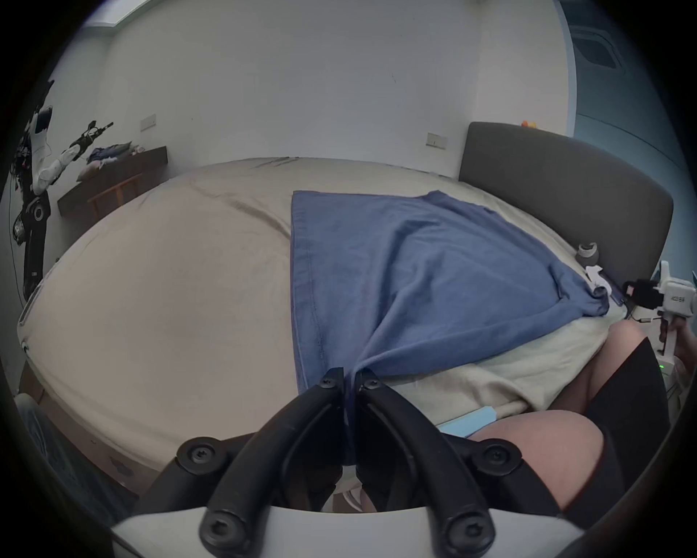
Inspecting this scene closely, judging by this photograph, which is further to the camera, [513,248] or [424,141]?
[424,141]

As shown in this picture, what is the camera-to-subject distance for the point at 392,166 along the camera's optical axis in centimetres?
124.0

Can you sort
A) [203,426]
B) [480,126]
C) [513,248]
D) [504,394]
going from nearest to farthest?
[203,426] → [504,394] → [513,248] → [480,126]

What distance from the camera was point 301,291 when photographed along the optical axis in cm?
20.1

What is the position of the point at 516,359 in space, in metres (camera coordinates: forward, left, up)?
(0.153, -0.169, -0.080)

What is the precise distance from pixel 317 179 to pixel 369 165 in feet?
1.853

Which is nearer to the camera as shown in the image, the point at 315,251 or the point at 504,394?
the point at 504,394

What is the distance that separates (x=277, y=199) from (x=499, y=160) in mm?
1311

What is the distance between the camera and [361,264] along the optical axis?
24.4 cm

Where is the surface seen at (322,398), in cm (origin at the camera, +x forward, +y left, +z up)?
(7.7, 1.1, -5.0)

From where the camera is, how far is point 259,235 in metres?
0.294

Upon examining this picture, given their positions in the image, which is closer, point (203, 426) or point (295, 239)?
point (203, 426)

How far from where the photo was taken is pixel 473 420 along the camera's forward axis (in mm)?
109

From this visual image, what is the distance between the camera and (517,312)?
19.3 cm

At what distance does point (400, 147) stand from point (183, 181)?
132.6 centimetres

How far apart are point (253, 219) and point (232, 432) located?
0.334 meters

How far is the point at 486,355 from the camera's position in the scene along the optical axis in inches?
6.17

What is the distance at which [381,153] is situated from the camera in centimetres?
123.3

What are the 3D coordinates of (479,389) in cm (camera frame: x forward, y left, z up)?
(12.7, -10.3, -8.7)

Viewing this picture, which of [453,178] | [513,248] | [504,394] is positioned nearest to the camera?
[504,394]

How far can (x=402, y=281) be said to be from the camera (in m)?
0.226

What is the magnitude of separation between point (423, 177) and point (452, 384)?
113.9cm

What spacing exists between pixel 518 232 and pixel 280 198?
0.574 metres
